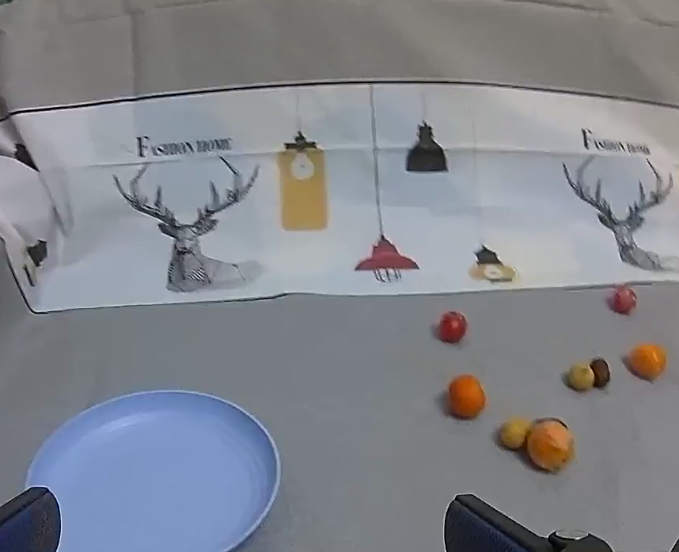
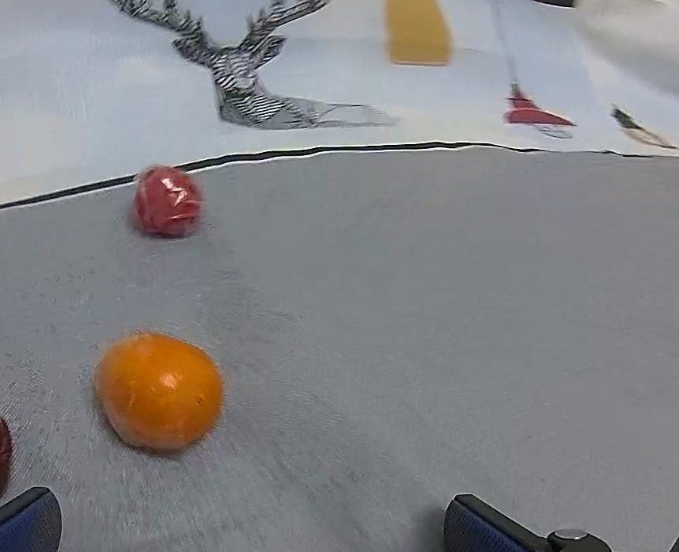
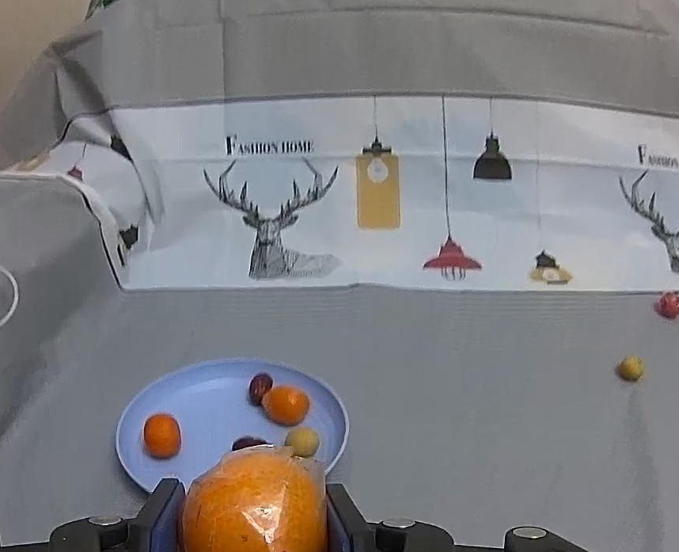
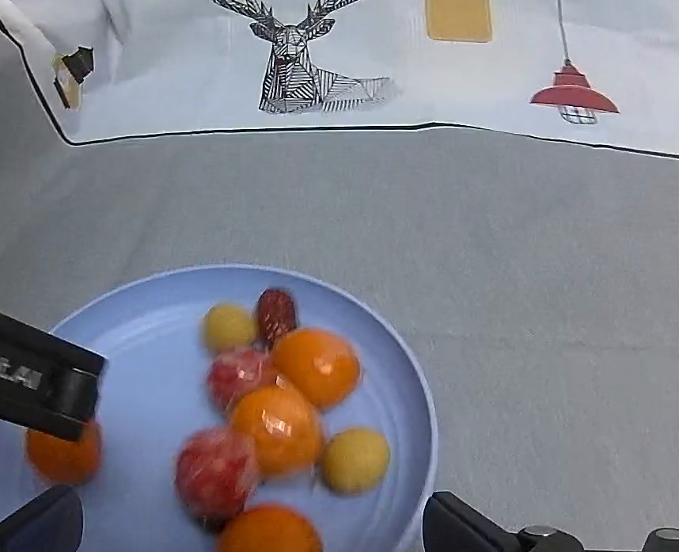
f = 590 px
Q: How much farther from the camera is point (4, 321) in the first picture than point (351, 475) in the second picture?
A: 40.1 cm
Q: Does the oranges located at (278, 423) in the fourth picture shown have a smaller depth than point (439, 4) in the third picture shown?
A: Yes
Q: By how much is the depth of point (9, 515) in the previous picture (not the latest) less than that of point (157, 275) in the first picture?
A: 33.1 cm
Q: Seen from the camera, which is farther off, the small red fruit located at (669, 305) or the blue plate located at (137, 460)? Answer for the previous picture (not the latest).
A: The small red fruit
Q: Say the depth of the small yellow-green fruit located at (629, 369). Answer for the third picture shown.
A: 56.5 cm
